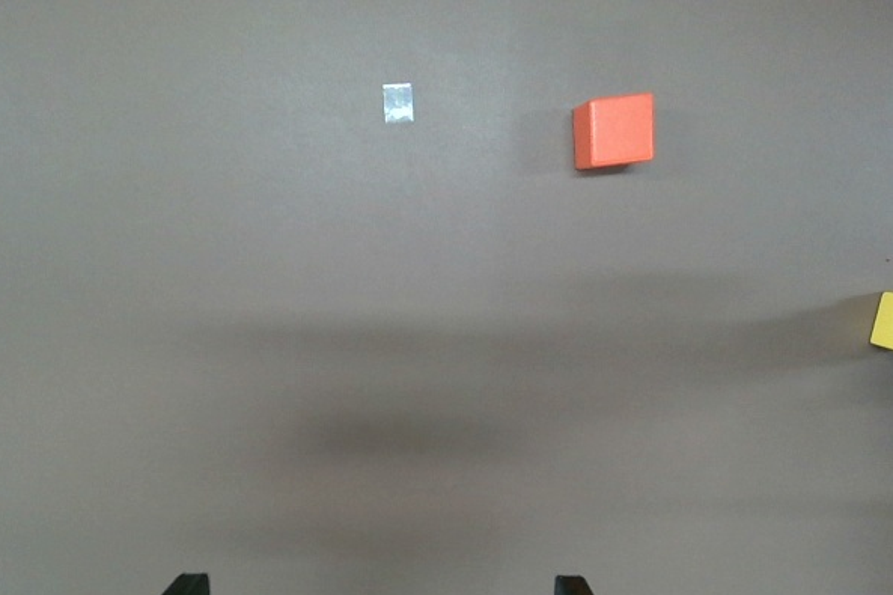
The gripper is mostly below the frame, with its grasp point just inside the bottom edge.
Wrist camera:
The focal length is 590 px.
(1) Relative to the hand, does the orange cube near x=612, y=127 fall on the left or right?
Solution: right
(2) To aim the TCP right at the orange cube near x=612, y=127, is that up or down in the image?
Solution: up
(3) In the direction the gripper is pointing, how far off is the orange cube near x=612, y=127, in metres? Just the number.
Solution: 0.306
